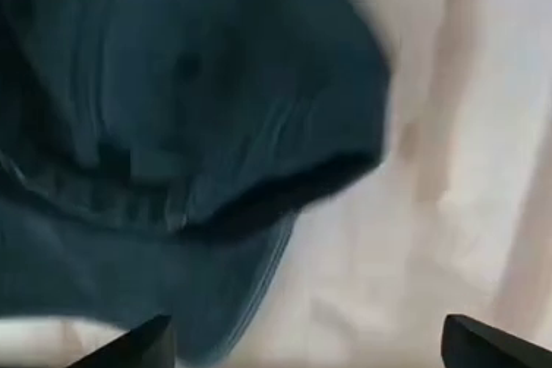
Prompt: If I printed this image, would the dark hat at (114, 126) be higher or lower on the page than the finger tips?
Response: higher

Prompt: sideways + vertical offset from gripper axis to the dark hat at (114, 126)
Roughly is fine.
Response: left 8 centimetres and up 3 centimetres

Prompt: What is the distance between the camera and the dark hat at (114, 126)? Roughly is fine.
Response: 21 centimetres

